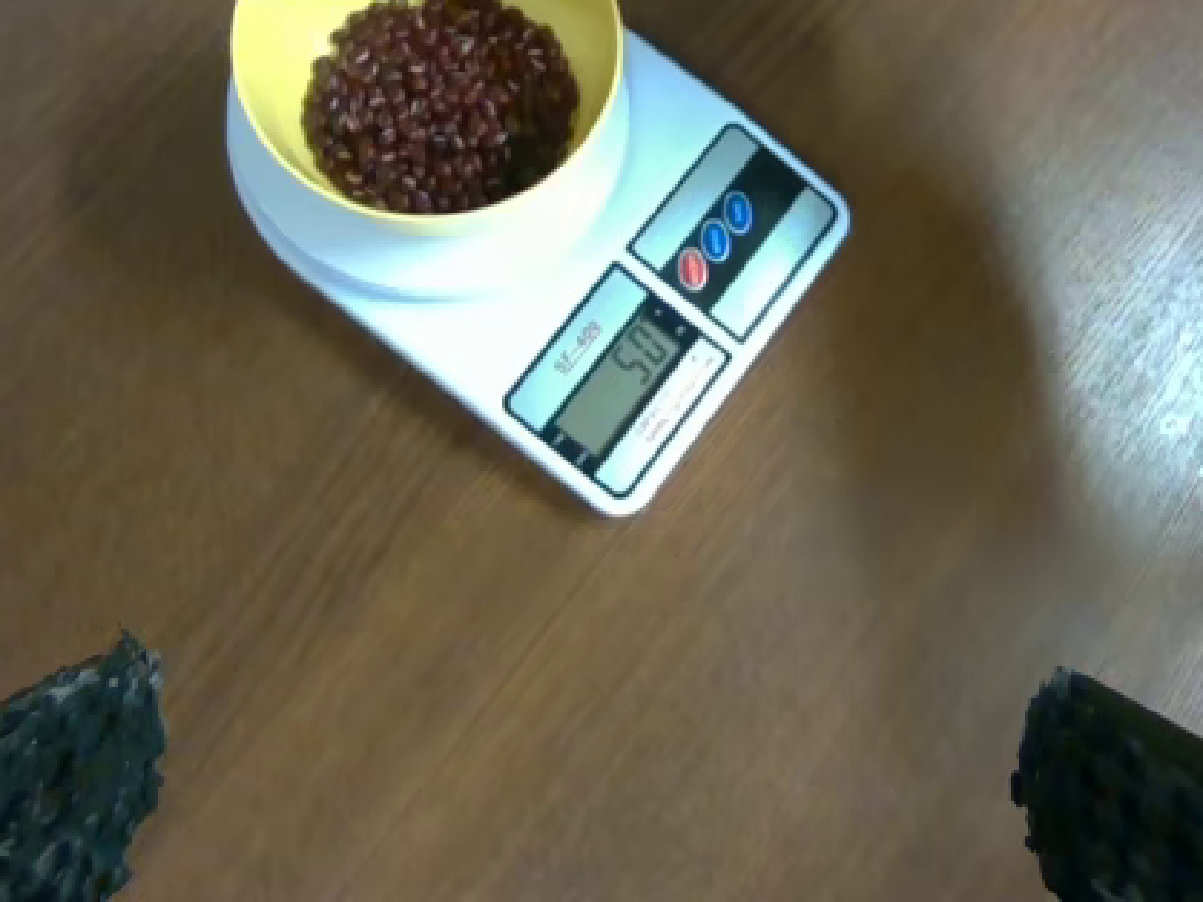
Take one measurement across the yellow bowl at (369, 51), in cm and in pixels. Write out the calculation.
Physical span ≈ 12.0 cm
Edges: (231, 51), (621, 51)
Apparent span = 621 - 231 = 390 px
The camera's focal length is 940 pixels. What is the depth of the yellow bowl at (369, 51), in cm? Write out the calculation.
Distance = focal length × physical span / apparent span = 940 × 12.0 / 390 = 28.9 cm
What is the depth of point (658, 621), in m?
0.337
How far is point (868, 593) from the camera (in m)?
0.345
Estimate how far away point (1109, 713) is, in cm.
8.6
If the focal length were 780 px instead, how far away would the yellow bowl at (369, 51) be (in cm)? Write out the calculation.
Distance = focal length × physical span / apparent span = 780 × 12.0 / 390 = 24.0 cm
